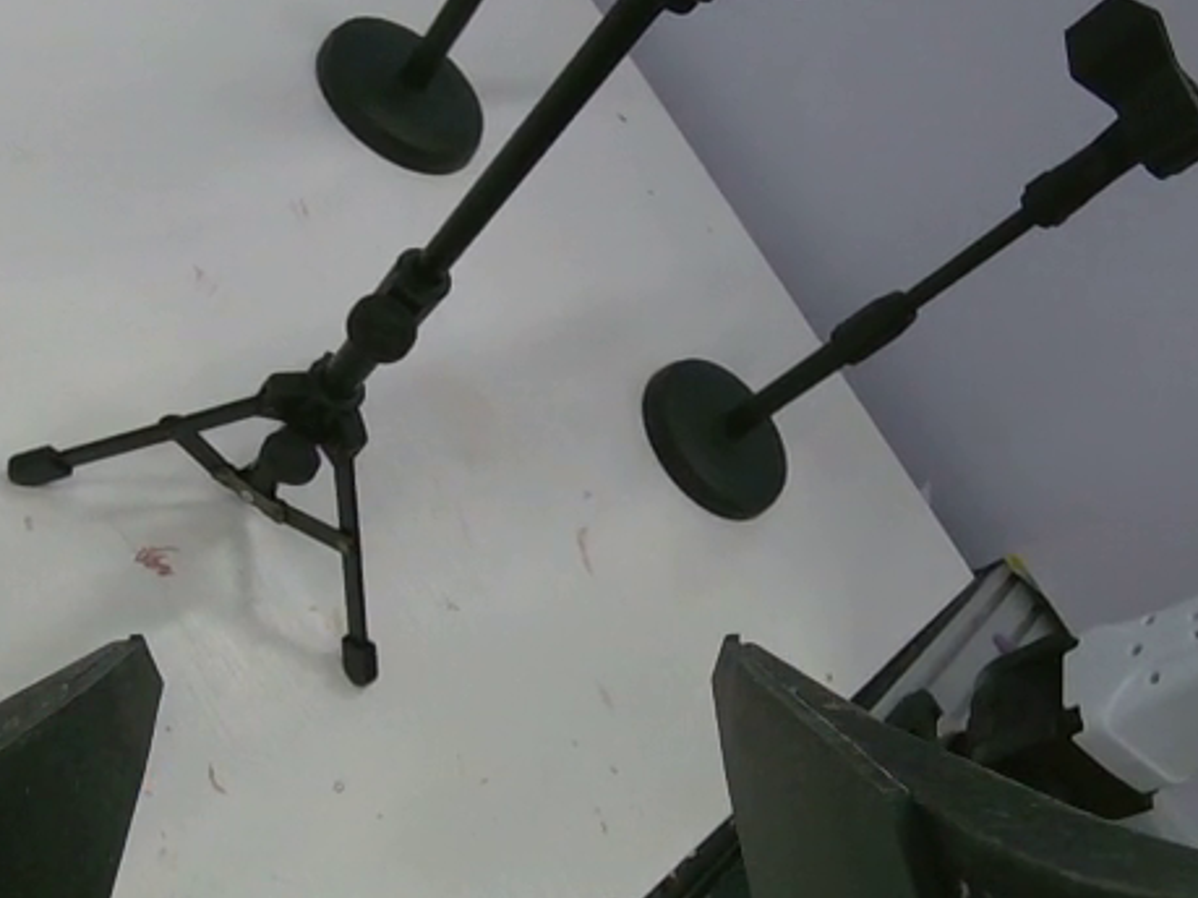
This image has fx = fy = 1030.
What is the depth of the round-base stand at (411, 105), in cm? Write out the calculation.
Actual span: about 10.4 cm
Edge pixels: (328, 41), (472, 152)
Apparent span = sqrt((472 - 328)^2 + (152 - 41)^2) = 182 px
Depth = focal length * actual span / apparent span = 1030 * 10.4 / 182 = 58.9 cm
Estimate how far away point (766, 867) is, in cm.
12.5
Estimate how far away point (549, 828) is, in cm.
45.7
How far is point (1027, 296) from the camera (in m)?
0.72
